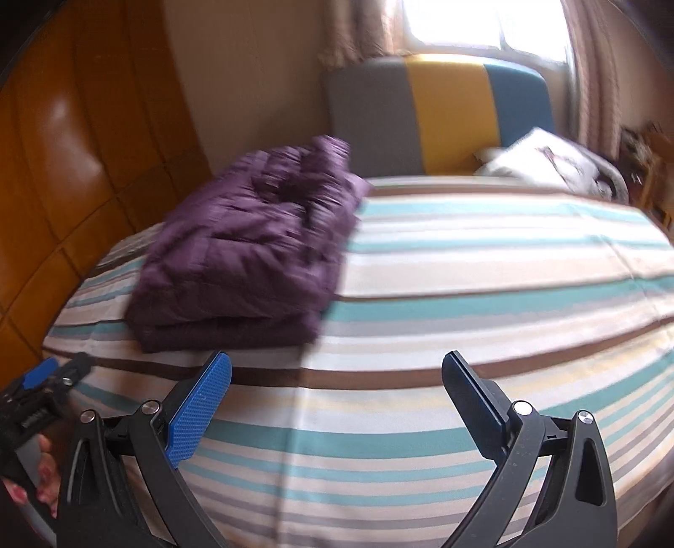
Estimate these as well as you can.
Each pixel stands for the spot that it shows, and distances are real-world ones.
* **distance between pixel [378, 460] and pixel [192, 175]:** 1.752 metres
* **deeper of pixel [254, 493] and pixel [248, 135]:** Pixel [248, 135]
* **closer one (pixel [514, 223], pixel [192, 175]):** Pixel [514, 223]
